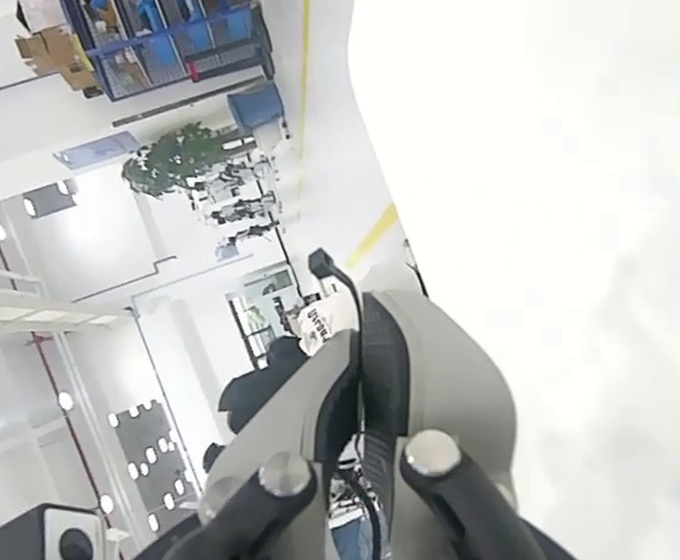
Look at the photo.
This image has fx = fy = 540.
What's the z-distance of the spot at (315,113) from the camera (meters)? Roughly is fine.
4.4
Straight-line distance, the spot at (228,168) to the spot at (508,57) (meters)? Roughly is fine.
6.2
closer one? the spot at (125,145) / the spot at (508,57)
spot at (508,57)
